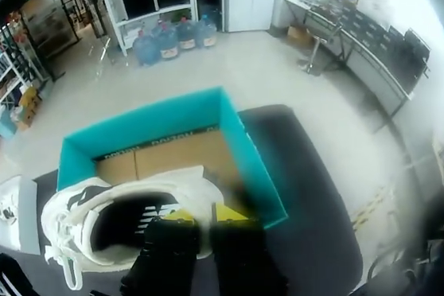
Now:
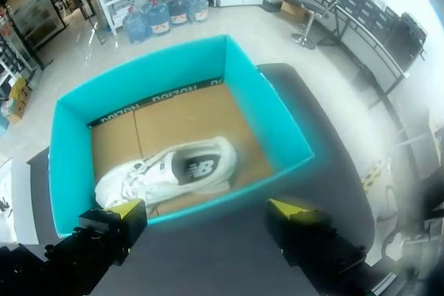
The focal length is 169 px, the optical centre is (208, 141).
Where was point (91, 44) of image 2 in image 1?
[102, 61]
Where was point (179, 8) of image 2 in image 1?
[188, 33]
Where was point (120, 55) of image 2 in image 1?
[129, 76]
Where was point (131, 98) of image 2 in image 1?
[132, 141]
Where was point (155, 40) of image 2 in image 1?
[164, 64]
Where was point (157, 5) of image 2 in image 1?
[166, 30]
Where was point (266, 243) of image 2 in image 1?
hidden
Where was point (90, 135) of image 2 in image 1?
[94, 169]
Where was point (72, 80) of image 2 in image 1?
[81, 97]
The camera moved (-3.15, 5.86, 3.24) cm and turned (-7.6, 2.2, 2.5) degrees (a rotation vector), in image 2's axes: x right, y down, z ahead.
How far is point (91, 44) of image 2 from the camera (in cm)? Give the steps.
Match in image 1: (102, 61)
Lens distortion: too large to triangulate
Depth ≈ 188.1 cm
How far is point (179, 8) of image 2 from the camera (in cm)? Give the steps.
Match in image 1: (188, 33)
Lens distortion: too large to triangulate
Depth ≈ 159.4 cm
